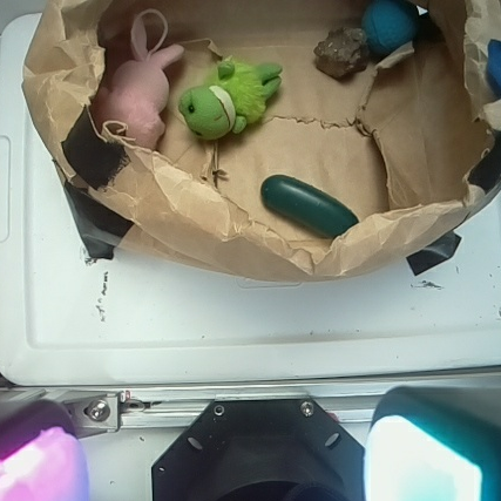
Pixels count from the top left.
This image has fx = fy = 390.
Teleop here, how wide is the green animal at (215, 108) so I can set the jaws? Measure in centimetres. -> 4.2
